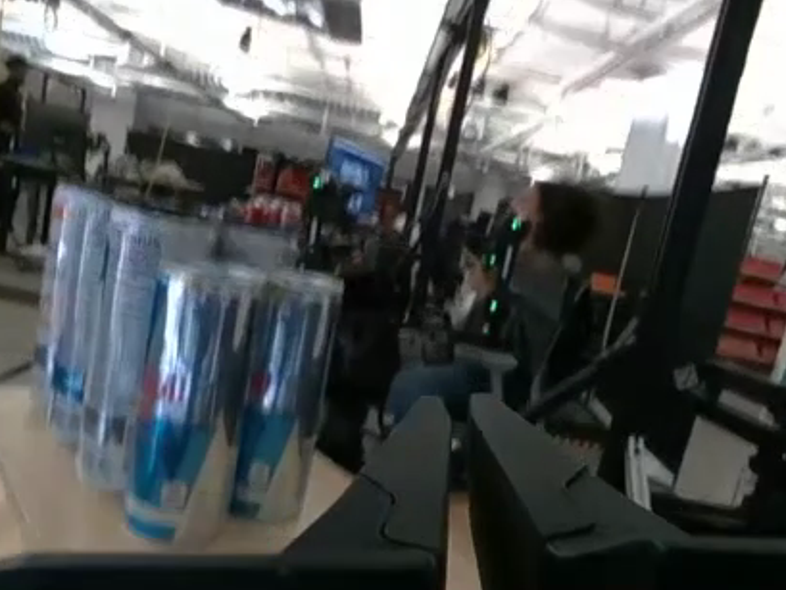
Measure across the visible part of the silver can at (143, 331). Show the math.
Physical size ~ 15.2 cm
Edges: (119, 490), (161, 216)
Apparent size = sqrt((161 - 119)**2 + (490 - 216)**2) = 277 px
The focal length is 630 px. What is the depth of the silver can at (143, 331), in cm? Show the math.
Distance = focal length * physical size / apparent size = 630 * 15.2 / 277 = 34.6 cm
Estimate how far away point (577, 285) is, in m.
2.468
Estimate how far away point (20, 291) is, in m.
4.836
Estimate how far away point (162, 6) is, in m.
4.957
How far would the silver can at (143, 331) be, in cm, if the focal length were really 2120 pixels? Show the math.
Distance = focal length * physical size / apparent size = 2120 * 15.2 / 277 = 116.3 cm
